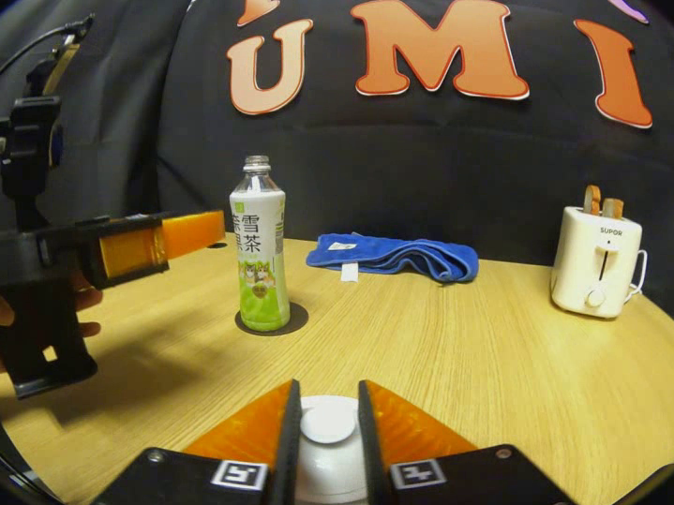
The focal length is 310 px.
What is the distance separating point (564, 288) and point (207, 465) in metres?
0.46

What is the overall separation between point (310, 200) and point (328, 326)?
0.44 metres

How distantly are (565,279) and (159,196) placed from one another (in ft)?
3.69

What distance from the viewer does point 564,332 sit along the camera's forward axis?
28.4 centimetres

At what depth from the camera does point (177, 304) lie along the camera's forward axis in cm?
39.9

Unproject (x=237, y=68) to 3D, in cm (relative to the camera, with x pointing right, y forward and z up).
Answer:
(-26.3, 63.2, 56.7)

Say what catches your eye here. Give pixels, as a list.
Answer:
- white teacup lid (328, 423)

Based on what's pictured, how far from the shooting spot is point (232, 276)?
0.51m

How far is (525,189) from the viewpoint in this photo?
1.580ft

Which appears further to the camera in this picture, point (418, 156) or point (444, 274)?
point (418, 156)

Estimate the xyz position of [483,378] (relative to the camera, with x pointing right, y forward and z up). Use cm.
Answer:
(13.8, 23.2, -13.3)

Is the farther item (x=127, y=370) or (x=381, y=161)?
(x=381, y=161)

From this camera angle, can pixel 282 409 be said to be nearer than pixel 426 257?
Yes

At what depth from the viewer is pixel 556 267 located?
0.39m

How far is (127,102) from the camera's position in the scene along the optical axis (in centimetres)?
65.4

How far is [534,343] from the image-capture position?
10.84 inches

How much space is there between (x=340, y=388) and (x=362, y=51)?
68.7 cm

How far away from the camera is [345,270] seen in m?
0.55
